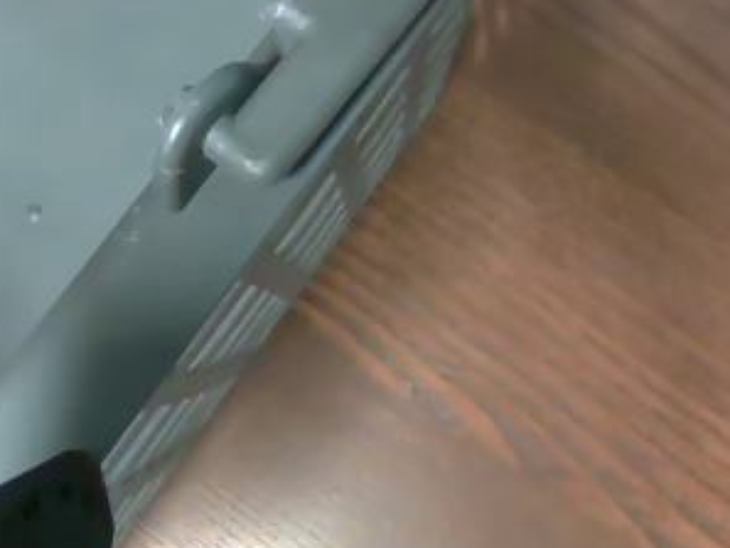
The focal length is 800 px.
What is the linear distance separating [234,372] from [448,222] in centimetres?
12.3

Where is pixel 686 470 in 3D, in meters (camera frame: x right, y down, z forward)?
(0.148, 0.090, 0.354)

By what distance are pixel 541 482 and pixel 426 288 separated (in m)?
0.102

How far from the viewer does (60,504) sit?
9.7cm

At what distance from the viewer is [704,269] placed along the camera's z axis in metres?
0.364

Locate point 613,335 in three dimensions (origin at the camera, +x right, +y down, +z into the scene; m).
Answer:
(0.117, 0.029, 0.364)

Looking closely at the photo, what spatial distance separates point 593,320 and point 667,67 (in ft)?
0.438

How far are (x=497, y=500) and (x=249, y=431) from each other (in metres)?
0.115

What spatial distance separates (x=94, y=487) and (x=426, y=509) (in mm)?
276

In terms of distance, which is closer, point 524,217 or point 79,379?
point 79,379

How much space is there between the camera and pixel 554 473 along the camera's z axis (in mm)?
360

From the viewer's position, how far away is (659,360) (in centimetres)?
36.1

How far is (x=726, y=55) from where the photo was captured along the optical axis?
37.6 centimetres

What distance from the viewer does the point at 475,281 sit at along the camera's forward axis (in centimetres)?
37.3

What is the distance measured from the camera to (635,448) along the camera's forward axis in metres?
0.358

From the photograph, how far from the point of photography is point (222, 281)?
0.110 meters

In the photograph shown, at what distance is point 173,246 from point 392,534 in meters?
0.281

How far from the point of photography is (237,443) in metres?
0.374

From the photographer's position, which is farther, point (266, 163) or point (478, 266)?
point (478, 266)

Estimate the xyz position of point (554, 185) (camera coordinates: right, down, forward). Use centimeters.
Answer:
(9.2, -4.3, 37.6)

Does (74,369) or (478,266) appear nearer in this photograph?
(74,369)
